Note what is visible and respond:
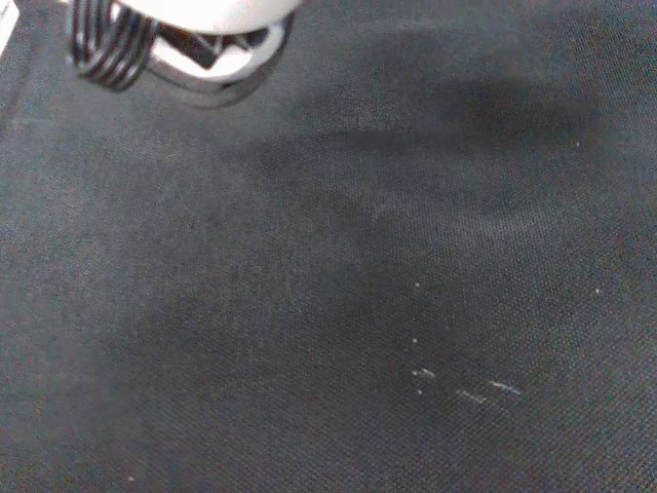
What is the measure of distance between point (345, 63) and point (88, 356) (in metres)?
0.104

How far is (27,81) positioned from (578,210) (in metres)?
0.168

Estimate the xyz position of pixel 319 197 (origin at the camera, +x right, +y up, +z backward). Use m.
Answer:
(-0.003, 0.012, -0.155)

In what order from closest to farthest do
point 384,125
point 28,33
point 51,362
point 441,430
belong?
point 441,430, point 51,362, point 384,125, point 28,33

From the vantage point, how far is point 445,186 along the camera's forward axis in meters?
0.150

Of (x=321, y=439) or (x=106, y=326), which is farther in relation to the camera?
(x=106, y=326)

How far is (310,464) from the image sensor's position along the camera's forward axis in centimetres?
12.0

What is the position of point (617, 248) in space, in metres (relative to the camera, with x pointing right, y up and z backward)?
(0.060, 0.000, -0.134)

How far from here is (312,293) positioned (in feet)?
0.460

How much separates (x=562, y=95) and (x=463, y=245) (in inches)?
2.03

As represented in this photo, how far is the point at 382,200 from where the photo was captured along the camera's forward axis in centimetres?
15.1

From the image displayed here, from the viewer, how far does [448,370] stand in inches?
4.94

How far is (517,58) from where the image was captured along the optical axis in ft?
0.556

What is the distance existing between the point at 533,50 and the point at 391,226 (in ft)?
0.219

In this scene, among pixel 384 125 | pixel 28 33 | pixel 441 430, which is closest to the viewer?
pixel 441 430

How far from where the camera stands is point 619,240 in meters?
0.135

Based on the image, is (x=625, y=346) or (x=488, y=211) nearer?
(x=625, y=346)

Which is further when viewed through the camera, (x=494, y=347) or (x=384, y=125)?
(x=384, y=125)

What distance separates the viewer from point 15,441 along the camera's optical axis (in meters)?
0.133

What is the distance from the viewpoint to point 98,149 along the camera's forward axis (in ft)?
0.583

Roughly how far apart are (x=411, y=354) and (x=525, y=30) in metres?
0.101

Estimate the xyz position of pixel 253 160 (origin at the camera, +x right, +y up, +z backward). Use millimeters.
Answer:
(-21, 23, -165)
